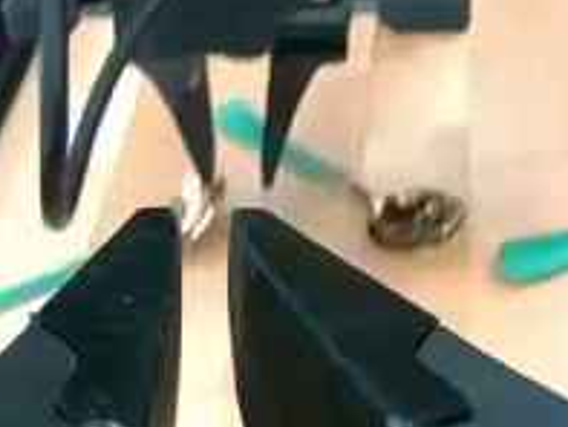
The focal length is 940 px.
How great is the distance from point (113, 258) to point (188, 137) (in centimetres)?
31.2

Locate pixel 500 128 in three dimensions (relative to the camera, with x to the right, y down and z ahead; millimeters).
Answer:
(90, -38, 426)

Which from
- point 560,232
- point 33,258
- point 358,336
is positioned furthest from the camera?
point 33,258

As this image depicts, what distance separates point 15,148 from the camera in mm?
553

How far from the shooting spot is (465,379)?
0.071 metres

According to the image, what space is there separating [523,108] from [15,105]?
314 millimetres

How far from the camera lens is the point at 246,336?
102 millimetres

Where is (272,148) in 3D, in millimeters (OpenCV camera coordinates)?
(-6, -28, 402)

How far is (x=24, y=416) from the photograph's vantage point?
2.40 inches

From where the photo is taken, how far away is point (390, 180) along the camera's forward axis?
429 millimetres

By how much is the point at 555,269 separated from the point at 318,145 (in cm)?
13.1

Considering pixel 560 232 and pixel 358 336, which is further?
pixel 560 232

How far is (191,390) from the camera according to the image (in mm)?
393

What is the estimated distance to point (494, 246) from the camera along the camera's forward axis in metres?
0.388

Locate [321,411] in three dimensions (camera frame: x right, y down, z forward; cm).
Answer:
(0.2, 1.6, 8.0)

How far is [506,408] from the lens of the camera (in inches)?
2.66

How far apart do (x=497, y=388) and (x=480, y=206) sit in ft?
1.108

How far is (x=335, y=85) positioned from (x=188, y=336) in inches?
5.97

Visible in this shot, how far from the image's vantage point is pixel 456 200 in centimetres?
40.5

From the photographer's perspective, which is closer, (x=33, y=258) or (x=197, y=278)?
(x=197, y=278)

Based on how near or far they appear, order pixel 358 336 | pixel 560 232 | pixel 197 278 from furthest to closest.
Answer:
pixel 197 278
pixel 560 232
pixel 358 336

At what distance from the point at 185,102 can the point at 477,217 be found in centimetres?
12.6

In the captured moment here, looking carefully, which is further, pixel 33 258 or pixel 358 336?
pixel 33 258
